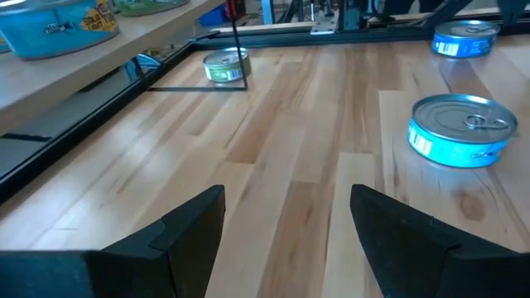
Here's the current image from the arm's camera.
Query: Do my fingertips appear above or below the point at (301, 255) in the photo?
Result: above
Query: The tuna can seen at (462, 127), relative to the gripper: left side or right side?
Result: right
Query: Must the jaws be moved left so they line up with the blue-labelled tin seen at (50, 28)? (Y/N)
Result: Y
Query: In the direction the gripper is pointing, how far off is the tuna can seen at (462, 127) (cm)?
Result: roughly 14.5 cm
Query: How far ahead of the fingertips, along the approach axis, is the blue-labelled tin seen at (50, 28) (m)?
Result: roughly 0.111 m
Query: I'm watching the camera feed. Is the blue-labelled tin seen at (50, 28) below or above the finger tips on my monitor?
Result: above
